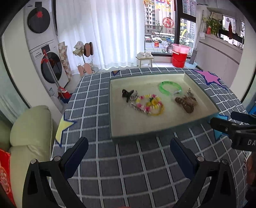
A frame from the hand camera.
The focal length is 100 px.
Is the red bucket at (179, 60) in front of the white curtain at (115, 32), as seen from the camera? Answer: Nope
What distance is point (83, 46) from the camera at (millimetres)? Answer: 1266 mm
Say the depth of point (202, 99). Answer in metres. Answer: 0.255 m
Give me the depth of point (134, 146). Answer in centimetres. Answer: 18.6 cm
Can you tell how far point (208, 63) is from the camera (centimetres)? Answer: 128.2 cm
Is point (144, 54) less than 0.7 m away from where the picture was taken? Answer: Nope
